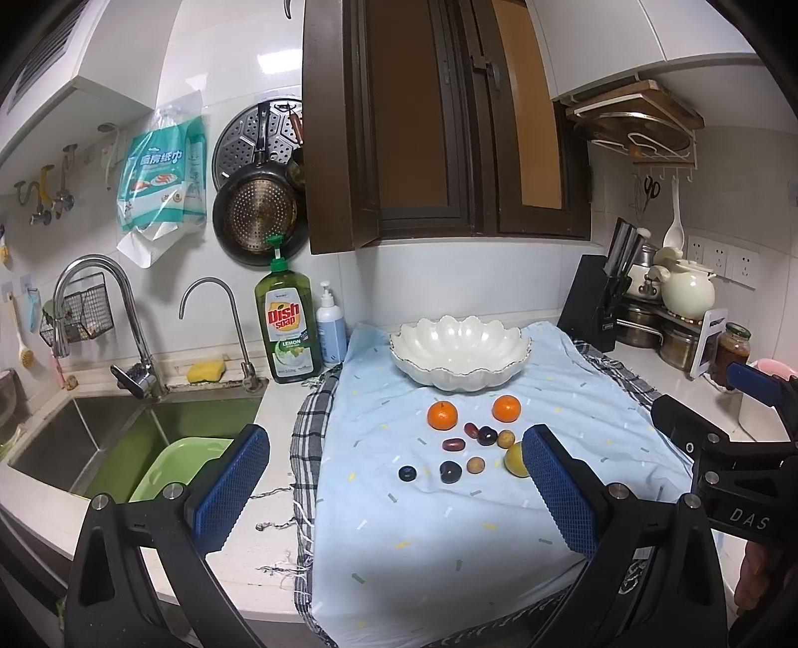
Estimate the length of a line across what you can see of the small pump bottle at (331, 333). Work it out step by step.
Actual span ~ 17.9 cm
Edge pixels: (323, 281), (337, 364)
Span in pixels = sqrt((337 - 323)**2 + (364 - 281)**2) = 84 px
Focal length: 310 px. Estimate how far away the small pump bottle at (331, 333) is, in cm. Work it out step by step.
Distance from the camera = focal length * actual span / span in pixels = 310 * 17.9 / 84 = 66.1 cm
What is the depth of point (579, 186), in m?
0.732
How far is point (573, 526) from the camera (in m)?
0.066
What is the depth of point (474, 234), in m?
0.768
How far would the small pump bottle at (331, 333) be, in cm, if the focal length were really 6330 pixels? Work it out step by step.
Distance from the camera = focal length * actual span / span in pixels = 6330 * 17.9 / 84 = 1348.9 cm
